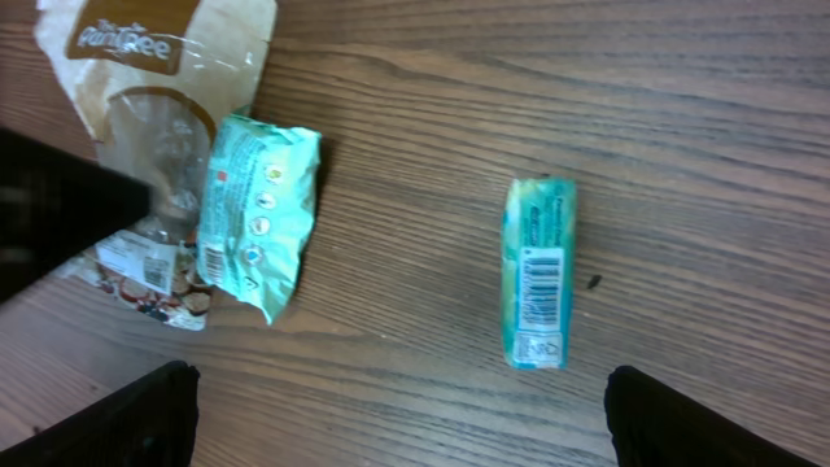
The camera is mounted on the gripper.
the small teal bar breadth = 2.7 cm
the small teal bar overall length = 7.4 cm
